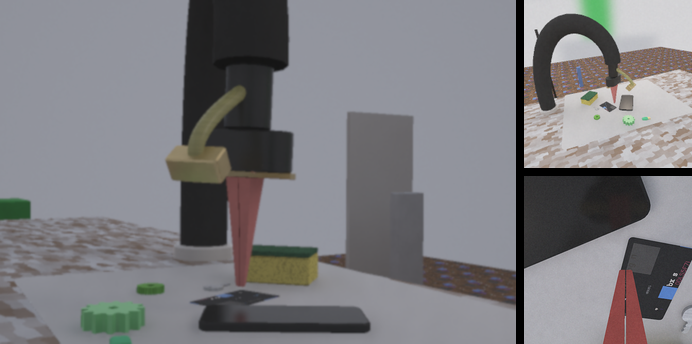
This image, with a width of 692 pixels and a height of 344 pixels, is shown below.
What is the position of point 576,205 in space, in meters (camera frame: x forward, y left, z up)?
(0.124, 0.020, 0.034)

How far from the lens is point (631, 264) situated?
0.156 meters

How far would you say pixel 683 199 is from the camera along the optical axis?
0.125m

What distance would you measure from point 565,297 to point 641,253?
82 mm

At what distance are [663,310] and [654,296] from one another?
2.2 centimetres

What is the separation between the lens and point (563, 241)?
0.454ft

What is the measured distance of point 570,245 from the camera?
5.51 inches

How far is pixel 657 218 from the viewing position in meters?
0.134

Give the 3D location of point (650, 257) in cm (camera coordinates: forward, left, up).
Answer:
(15.1, -3.4, 0.2)

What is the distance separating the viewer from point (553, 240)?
139mm

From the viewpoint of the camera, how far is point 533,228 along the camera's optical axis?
0.134 metres

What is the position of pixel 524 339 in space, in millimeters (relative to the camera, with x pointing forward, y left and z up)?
(219, 89, -85)

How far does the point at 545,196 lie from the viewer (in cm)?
12.1

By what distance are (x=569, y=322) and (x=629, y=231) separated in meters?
0.117

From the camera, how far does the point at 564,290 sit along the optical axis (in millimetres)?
176
